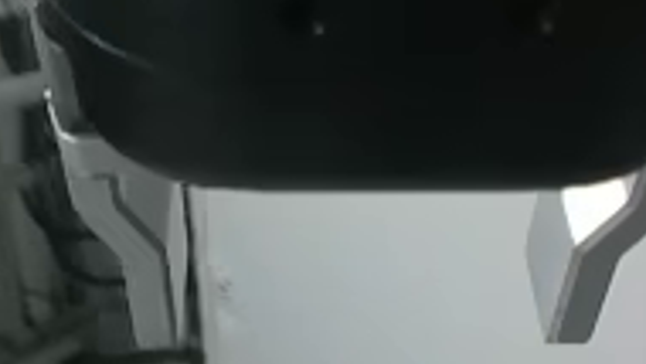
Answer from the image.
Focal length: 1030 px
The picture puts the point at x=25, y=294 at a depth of 6.6 ft.
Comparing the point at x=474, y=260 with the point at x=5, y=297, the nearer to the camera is the point at x=474, y=260.
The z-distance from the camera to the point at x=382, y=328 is 5.1 ft.
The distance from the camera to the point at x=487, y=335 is 4.8 ft.
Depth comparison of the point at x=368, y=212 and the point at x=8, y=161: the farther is the point at x=8, y=161.
